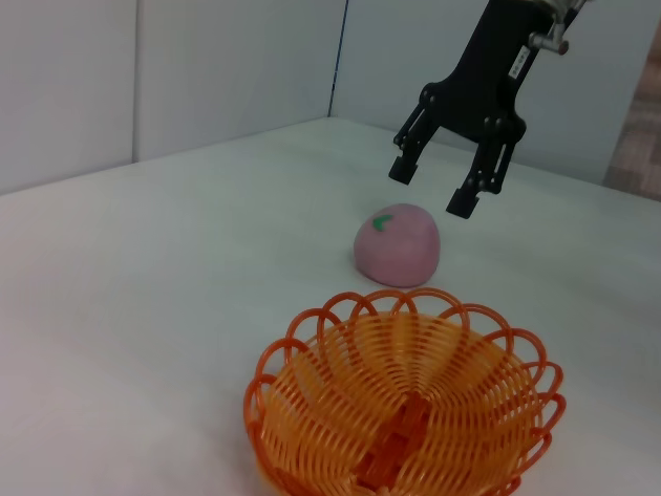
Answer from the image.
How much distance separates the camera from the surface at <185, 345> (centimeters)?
about 34.6 centimeters
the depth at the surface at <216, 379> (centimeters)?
about 32.3 centimeters
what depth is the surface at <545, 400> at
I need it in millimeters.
about 286 millimeters
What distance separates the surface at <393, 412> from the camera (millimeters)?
about 310 millimeters
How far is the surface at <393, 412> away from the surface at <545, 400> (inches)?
about 2.7 inches
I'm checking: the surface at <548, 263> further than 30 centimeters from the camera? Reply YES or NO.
YES
